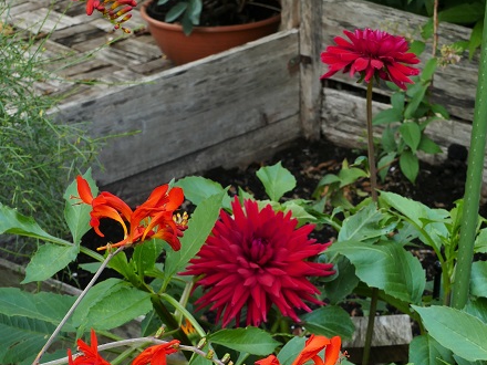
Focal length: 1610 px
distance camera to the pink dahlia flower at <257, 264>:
1.6 meters
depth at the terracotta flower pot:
3.0 meters
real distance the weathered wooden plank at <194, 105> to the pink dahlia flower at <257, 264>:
1.1 meters
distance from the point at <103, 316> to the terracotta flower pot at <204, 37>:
1.6 meters
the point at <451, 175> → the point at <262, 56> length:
0.4 meters
